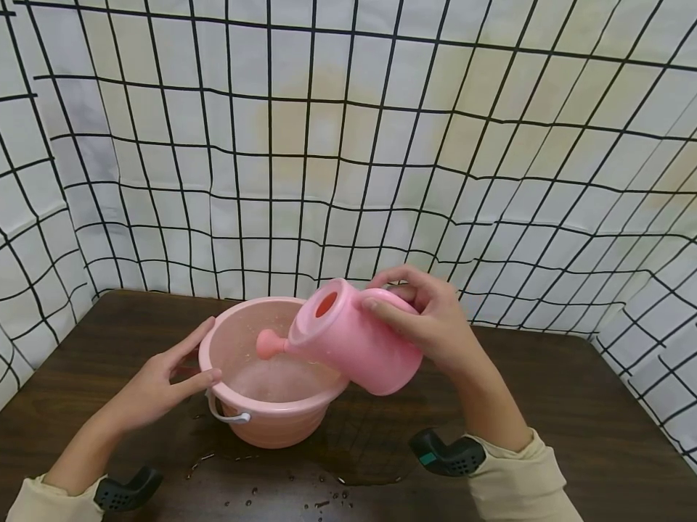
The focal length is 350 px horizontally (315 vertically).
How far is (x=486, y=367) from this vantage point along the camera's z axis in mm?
317

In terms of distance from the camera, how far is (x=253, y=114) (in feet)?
1.547

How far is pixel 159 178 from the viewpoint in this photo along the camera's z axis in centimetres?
54.2

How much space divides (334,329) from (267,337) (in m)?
0.123

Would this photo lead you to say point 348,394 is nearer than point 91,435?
No

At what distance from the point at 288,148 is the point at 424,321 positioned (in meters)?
0.347

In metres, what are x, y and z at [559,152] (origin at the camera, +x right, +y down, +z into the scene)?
(0.300, -0.172, 0.533)

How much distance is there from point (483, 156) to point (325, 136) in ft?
0.749

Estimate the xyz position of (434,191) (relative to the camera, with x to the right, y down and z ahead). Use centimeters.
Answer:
(13.7, -12.3, 57.8)

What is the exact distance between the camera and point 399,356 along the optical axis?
1.189 feet

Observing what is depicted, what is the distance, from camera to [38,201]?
430mm

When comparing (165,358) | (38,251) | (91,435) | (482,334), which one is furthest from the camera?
(482,334)

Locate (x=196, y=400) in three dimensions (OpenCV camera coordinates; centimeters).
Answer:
(-22.3, 22.9, 50.4)

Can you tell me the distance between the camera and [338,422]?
1.748 ft

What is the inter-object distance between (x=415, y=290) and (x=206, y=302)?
18.92 inches

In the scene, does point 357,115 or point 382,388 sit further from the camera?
point 357,115

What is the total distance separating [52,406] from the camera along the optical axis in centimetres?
45.8

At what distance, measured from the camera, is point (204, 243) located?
0.612m

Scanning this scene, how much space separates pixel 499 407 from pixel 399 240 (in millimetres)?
368

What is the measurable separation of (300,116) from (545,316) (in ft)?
2.055

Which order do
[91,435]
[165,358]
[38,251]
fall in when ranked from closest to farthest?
[91,435] < [165,358] < [38,251]

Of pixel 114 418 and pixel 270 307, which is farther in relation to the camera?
pixel 270 307

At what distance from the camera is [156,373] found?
36.1 cm
